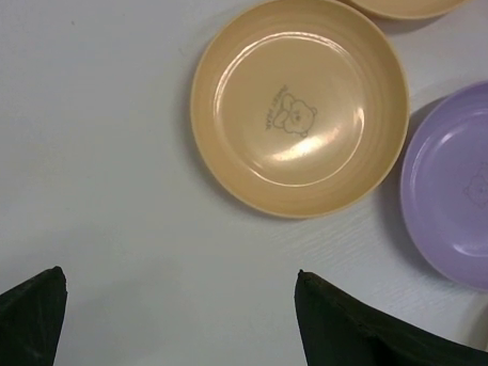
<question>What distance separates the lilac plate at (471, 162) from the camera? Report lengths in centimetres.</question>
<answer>40.1cm</answer>
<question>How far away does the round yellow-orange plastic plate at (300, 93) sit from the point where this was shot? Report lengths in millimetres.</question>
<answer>392mm</answer>
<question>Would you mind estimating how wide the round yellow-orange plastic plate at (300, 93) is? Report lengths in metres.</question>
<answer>0.196m</answer>
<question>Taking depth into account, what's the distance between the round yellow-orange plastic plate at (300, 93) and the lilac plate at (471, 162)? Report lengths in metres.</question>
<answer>0.180m</answer>
